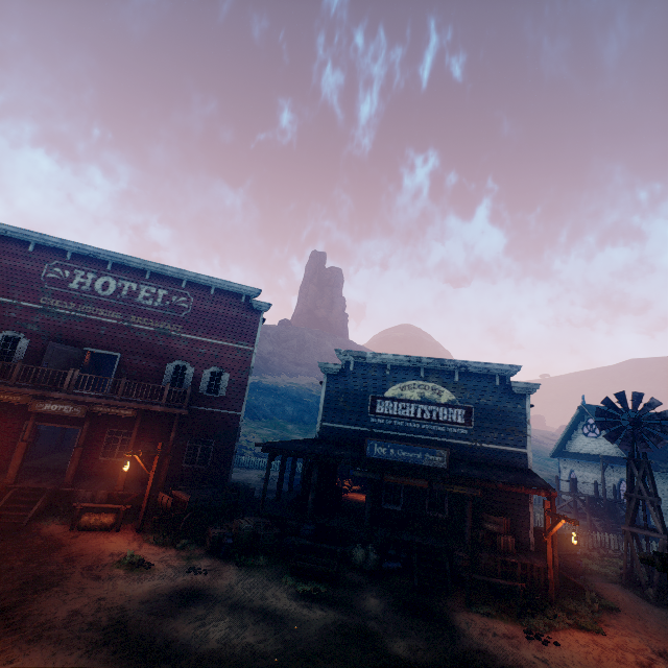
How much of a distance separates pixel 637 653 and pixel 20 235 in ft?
98.7

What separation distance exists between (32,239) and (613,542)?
3710 cm

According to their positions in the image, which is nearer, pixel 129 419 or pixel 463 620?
pixel 463 620

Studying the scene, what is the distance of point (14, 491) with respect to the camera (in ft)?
43.5

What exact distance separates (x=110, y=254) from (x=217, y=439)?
1228 cm

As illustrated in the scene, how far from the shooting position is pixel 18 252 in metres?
17.8

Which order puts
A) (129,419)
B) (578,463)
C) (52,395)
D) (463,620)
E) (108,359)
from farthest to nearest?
(578,463) > (108,359) > (129,419) > (52,395) > (463,620)

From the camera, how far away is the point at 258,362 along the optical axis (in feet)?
242

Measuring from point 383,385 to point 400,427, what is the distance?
2198 millimetres

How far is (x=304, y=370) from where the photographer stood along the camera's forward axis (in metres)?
78.5

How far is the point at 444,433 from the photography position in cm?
1609

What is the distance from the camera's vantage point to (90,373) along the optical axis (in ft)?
74.7

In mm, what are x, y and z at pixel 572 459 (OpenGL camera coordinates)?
(23832, -12568, -33375)

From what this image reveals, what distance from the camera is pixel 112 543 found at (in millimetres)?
11820

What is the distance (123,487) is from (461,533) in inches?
600

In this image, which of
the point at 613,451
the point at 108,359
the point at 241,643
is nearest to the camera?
the point at 241,643

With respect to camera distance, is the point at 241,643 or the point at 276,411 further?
the point at 276,411

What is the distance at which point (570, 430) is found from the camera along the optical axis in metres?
34.3

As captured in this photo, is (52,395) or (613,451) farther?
(613,451)

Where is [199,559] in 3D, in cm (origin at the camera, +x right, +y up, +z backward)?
(-459, -773, -1142)

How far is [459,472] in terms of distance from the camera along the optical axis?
13789mm

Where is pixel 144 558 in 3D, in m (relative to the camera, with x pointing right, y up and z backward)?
(-6.22, -7.39, -10.97)

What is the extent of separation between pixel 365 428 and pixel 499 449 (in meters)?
6.24
